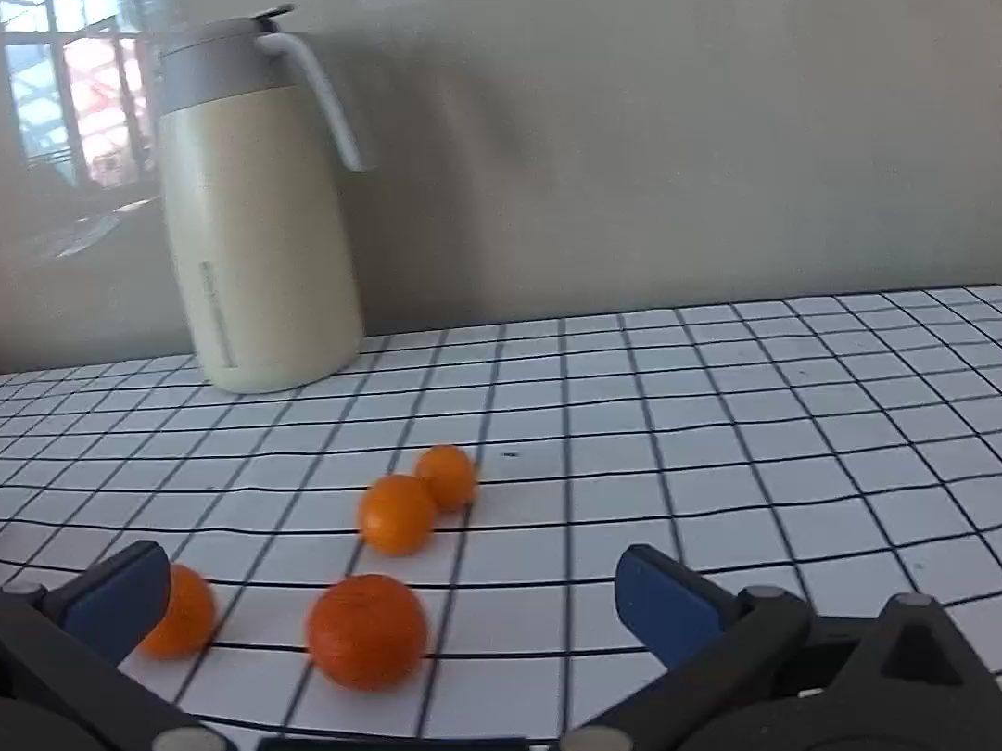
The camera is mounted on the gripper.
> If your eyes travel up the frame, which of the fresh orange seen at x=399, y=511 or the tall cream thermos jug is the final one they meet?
the tall cream thermos jug
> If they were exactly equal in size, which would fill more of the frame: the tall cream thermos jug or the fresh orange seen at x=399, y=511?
the fresh orange
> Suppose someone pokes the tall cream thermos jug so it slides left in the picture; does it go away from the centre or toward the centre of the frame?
away from the centre
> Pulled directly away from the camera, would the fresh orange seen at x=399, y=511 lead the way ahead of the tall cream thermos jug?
no
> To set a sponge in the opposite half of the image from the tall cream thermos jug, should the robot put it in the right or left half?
right
